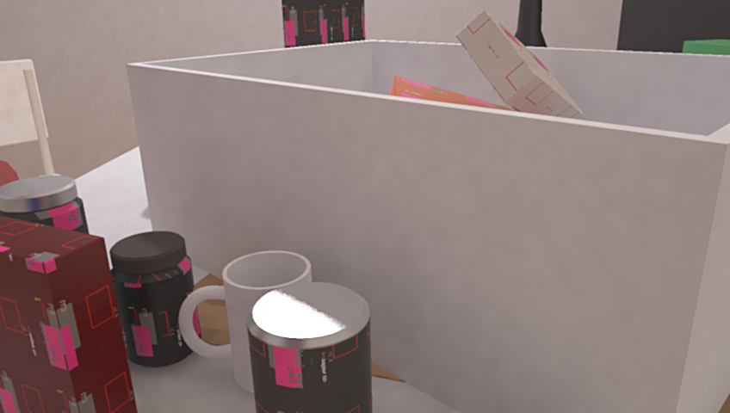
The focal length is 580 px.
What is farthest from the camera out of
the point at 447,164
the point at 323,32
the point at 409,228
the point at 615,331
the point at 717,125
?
the point at 323,32

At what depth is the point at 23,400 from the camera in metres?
0.340

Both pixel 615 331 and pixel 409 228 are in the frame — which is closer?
pixel 615 331

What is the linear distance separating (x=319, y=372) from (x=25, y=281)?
161 mm

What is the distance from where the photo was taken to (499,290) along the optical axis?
366 millimetres

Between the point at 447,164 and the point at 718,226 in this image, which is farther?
the point at 447,164

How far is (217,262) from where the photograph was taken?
24.56 inches

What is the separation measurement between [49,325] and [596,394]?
304 mm

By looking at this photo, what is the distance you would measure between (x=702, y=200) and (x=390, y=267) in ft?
0.716

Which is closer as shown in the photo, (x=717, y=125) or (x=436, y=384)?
(x=436, y=384)

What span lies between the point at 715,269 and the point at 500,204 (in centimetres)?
11.6

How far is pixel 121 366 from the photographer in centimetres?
34.2

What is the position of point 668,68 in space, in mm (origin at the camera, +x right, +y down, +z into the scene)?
(324, -148, 621)

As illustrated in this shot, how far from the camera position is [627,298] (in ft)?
1.010

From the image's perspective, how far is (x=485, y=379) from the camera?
39.4 cm

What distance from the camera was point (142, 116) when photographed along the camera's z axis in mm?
659

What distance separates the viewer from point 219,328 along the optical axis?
1.752 ft

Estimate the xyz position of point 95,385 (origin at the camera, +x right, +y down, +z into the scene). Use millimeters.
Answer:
(-151, 101, 326)

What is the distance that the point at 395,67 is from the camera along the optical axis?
2.908 ft

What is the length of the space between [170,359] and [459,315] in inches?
9.50

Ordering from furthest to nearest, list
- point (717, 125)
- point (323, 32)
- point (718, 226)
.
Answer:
point (323, 32) > point (717, 125) > point (718, 226)

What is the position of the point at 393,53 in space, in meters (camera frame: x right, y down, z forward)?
(0.044, -0.232, 0.882)

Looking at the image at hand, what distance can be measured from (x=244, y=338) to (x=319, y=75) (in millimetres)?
508
